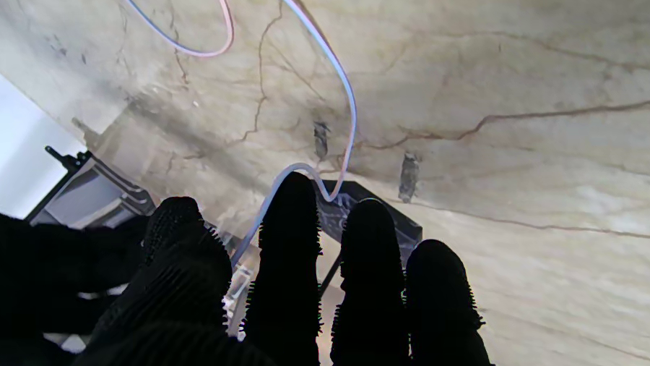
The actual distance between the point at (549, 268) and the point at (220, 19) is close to 21cm.
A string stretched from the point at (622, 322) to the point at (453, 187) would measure 12cm.
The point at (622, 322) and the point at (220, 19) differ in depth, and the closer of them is the point at (220, 19).
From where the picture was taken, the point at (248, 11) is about 17cm away.
